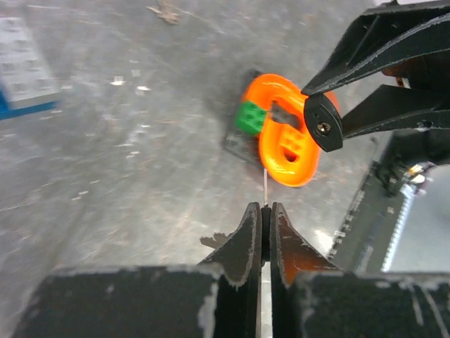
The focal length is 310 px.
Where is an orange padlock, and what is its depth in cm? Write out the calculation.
Location: (289, 149)
Edges: (268, 74), (300, 186)
Apparent size = √((300 - 268)² + (186 - 74)²) = 116 px
Physical size ≈ 15.3 cm
Depth = focal length · physical size / apparent size = 310 · 15.3 / 116 = 40.9 cm
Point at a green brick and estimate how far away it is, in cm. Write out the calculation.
Location: (249, 119)
Edges: (245, 131), (256, 105)
Apparent size = √((256 - 245)² + (131 - 105)²) = 28 px
Physical size ≈ 3.6 cm
Depth = focal length · physical size / apparent size = 310 · 3.6 / 28 = 39.9 cm
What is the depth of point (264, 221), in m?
0.122
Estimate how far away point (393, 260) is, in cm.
54.2
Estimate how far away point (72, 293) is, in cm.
3.2
